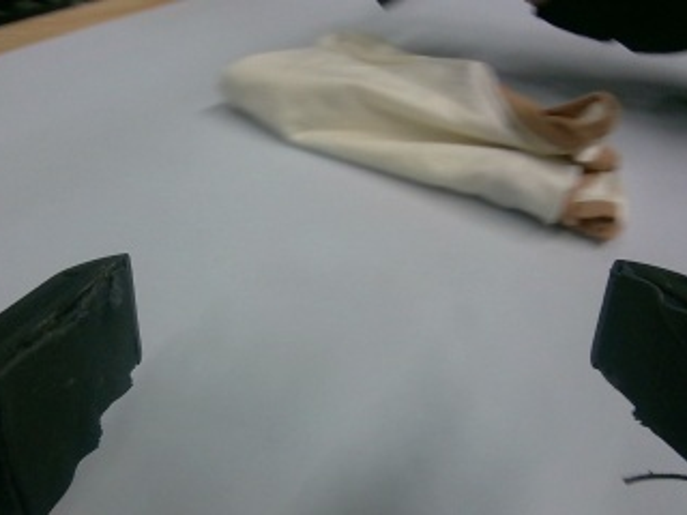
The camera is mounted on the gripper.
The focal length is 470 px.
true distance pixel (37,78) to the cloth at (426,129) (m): 0.259
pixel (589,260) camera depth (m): 0.229
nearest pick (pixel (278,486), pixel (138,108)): pixel (278,486)
